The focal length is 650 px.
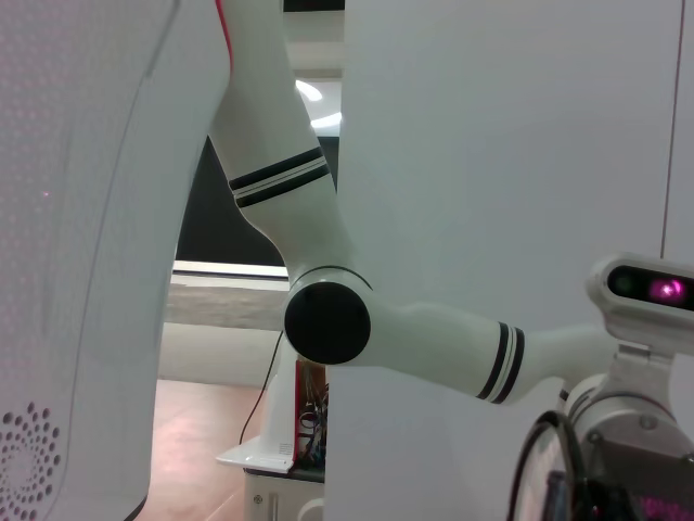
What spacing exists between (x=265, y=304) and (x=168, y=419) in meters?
0.771

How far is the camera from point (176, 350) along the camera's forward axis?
109.18 inches

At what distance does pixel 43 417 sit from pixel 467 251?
535 mm

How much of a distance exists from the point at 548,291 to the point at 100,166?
53.6 cm

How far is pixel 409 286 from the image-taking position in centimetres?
71.9

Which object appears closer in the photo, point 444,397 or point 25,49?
point 25,49

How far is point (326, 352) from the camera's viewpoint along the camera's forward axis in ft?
1.426

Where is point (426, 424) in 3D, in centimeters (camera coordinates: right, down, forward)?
(7.9, 17.8, 72.5)

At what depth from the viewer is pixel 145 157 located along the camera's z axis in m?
0.278

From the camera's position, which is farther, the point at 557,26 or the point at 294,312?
the point at 557,26

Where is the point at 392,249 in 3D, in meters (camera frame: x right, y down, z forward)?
(0.041, -0.015, 0.722)

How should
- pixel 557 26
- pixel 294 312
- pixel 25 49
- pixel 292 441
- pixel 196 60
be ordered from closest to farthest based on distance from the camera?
1. pixel 25 49
2. pixel 196 60
3. pixel 294 312
4. pixel 557 26
5. pixel 292 441

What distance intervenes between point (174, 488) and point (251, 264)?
1436 mm

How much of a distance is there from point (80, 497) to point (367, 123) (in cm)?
54.8

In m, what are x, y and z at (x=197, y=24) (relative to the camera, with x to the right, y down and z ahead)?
(-0.072, -0.110, 0.304)

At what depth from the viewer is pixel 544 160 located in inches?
26.91

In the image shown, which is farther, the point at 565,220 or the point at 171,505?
the point at 171,505

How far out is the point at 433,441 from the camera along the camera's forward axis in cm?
72.4

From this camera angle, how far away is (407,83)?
71.5 cm

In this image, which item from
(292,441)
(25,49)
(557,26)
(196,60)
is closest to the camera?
(25,49)

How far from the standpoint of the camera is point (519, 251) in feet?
2.270

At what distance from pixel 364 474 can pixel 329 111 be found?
74.74 inches

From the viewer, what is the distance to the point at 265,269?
3.319 metres
